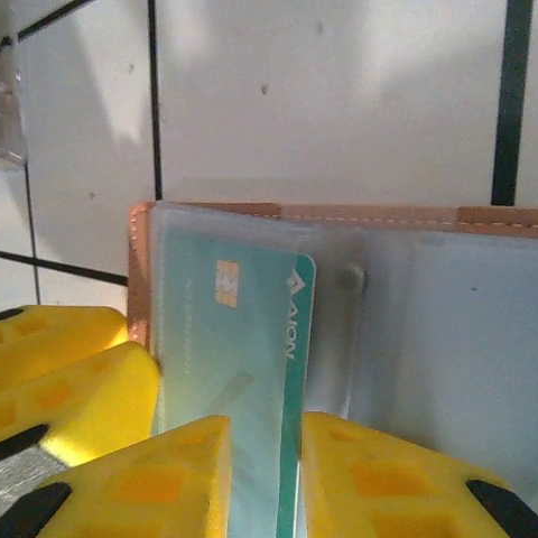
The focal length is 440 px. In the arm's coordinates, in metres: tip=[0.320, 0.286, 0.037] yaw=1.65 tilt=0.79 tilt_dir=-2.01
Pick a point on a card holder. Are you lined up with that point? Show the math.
Card holder: at (490, 337)
Going straight down, the gripper lands at: (280, 427)
Error right in the picture ≈ 0.039 m
Error up in the picture ≈ 0.024 m
Picture right, in the arm's axes = (cos(yaw), sin(yaw)) = (cos(1.65), sin(1.65)) = (-0.079, 0.997)
Picture up, in the arm's axes = (-sin(yaw), cos(yaw)) = (-0.997, -0.079)
Move = error right × picture right + error up × picture up = 0.039 × (-0.079, 0.997) + 0.024 × (-0.997, -0.079) = (-0.027, 0.037) m
Goal = tip + move = (0.320, 0.286) + (-0.027, 0.037) = (0.293, 0.323) m
Distance to move = √((-0.027)² + 0.037²) = 0.046 m
Lined up (within 0.02 m)? 0.046 ≥ 0.02, so no
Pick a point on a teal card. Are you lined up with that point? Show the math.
Teal card: at (233, 359)
Going straight down, the gripper lands at: (280, 427)
Error right in the picture ≈ -0.015 m
Error up in the picture ≈ 0.012 m
Picture right, in the arm's axes = (cos(yaw), sin(yaw)) = (cos(1.65), sin(1.65)) = (-0.079, 0.997)
Picture up, in the arm's axes = (-sin(yaw), cos(yaw)) = (-0.997, -0.079)
Move = error right × picture right + error up × picture up = -0.015 × (-0.079, 0.997) + 0.012 × (-0.997, -0.079) = (-0.011, -0.016) m
Goal = tip + move = (0.320, 0.286) + (-0.011, -0.016) = (0.309, 0.270) m
Distance to move = √((-0.011)² + (-0.016)²) = 0.019 m
Lined up (within 0.02 m)? 0.019 < 0.02, so yes
